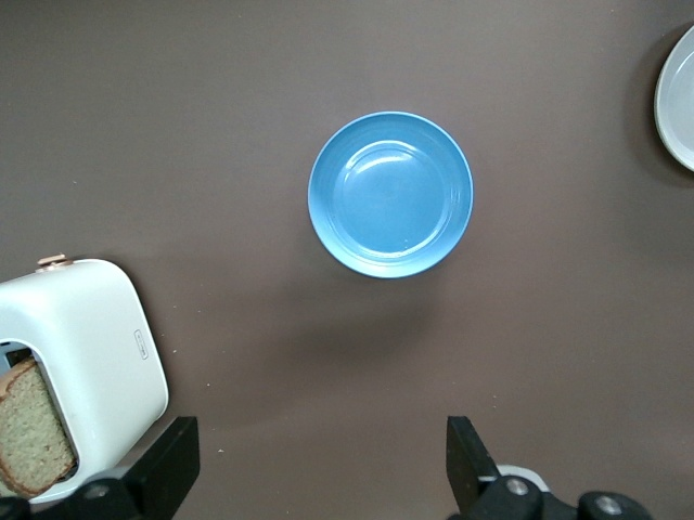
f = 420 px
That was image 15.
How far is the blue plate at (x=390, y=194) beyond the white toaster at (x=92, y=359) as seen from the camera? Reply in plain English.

Seen from the camera, the blue plate at (x=390, y=194) lies further off than the white toaster at (x=92, y=359) by about 96 millimeters.

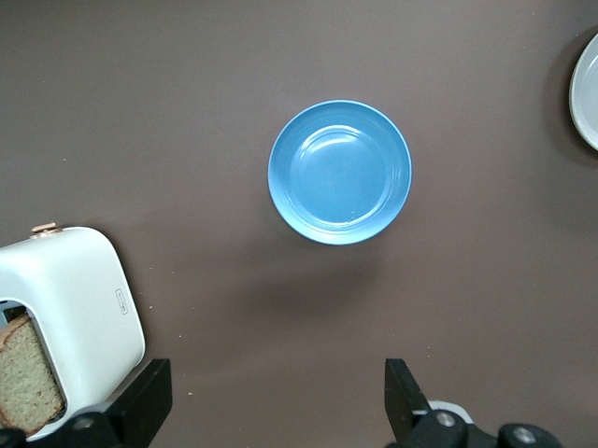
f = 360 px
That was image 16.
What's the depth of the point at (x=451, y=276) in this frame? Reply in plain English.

Measured from the camera, the point at (x=451, y=276) is 555 millimeters away.

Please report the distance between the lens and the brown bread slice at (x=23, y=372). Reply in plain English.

The z-distance from the camera to the brown bread slice at (x=23, y=372) is 370 millimeters.

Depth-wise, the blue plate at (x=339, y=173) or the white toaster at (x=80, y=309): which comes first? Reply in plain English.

Between the blue plate at (x=339, y=173) and the white toaster at (x=80, y=309), the lens is nearest to the white toaster.

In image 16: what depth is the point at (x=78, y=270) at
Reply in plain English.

The distance between the lens and the point at (x=78, y=270) is 441 millimeters.

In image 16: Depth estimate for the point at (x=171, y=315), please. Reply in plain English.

The distance from the camera to the point at (x=171, y=315) comes out to 561 millimeters.

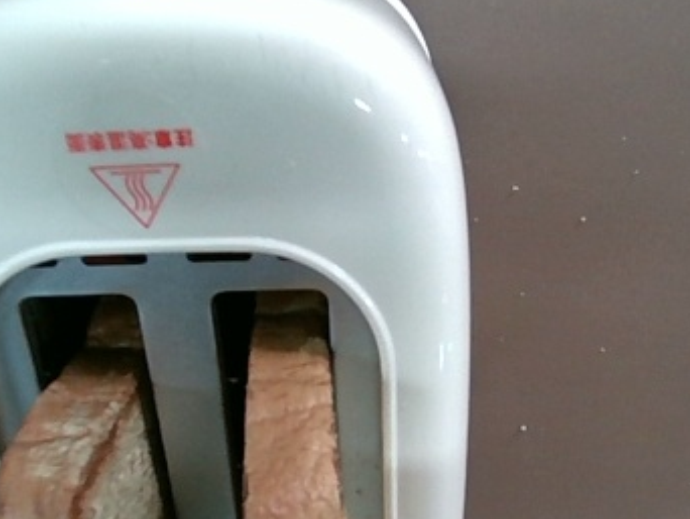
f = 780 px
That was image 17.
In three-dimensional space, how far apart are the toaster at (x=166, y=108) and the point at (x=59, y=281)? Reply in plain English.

Straight-line distance, the toaster at (x=166, y=108) to the point at (x=59, y=281): 46 millimeters.

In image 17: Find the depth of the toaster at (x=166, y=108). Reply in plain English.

Seen from the camera, the toaster at (x=166, y=108) lies at a depth of 151 millimeters.

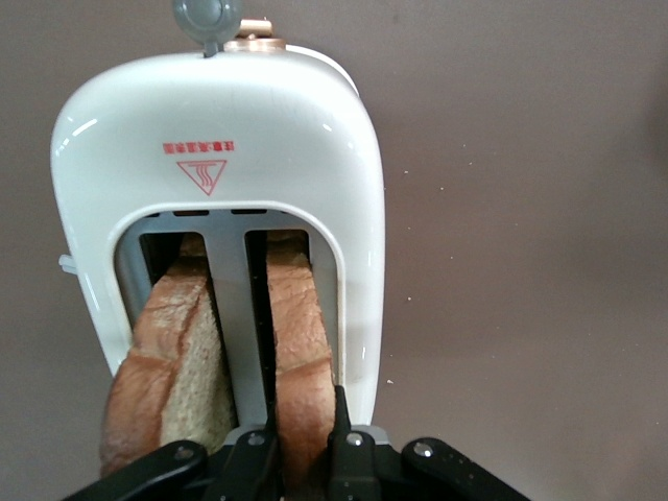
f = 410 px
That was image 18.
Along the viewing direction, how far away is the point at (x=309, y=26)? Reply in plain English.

As far as I can tell, the point at (x=309, y=26) is 266 millimeters from the camera.

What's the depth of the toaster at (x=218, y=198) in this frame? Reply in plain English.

As far as I can tell, the toaster at (x=218, y=198) is 147 millimeters from the camera.

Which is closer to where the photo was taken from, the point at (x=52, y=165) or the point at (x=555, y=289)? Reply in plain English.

Out of the point at (x=52, y=165) and the point at (x=555, y=289), closest to the camera is the point at (x=52, y=165).

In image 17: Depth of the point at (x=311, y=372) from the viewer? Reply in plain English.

Along the camera's viewing axis, the point at (x=311, y=372) is 166 millimeters out.

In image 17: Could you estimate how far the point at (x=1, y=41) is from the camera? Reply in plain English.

From the lens, the point at (x=1, y=41) is about 152 millimeters away.

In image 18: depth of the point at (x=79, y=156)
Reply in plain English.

The distance between the lens and the point at (x=79, y=156) is 138 millimeters.

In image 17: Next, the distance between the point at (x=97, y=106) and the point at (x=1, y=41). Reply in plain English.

Between the point at (x=97, y=106) and the point at (x=1, y=41), the distance is 21 millimeters.

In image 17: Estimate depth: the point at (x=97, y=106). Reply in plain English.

The distance between the lens and the point at (x=97, y=106) is 151 millimeters.

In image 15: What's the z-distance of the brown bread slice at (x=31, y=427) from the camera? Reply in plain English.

From where the picture was taken, the brown bread slice at (x=31, y=427) is about 376 millimeters away.

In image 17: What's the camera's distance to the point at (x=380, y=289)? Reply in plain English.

The z-distance from the camera to the point at (x=380, y=289) is 164 millimeters.

